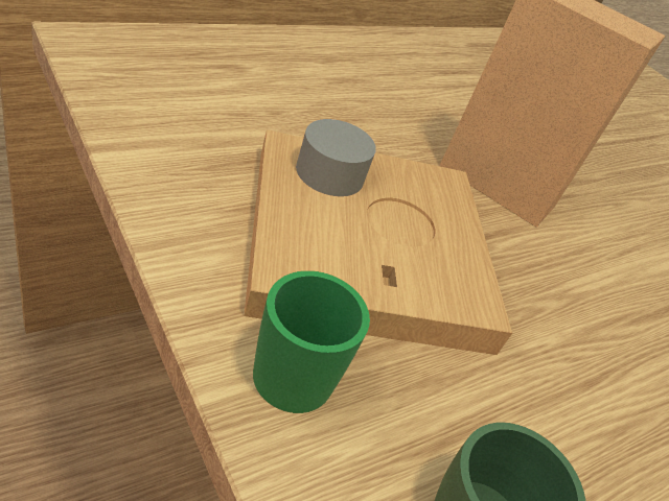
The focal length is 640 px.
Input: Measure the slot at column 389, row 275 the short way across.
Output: 0.010 m
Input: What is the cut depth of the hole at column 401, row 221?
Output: 0.003 m
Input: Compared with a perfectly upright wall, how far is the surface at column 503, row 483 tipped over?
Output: 10°
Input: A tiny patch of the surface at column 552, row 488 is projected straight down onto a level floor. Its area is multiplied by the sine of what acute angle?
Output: 3°
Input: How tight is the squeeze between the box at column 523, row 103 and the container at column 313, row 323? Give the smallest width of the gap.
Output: 0.257 m
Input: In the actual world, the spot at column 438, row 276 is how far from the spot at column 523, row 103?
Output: 0.178 m
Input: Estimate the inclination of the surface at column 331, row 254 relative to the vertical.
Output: 90°
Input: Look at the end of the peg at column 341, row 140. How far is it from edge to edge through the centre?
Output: 0.055 m
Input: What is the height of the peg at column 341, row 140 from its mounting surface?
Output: 0.032 m
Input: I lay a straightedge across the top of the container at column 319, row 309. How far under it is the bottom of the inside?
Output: 0.061 m
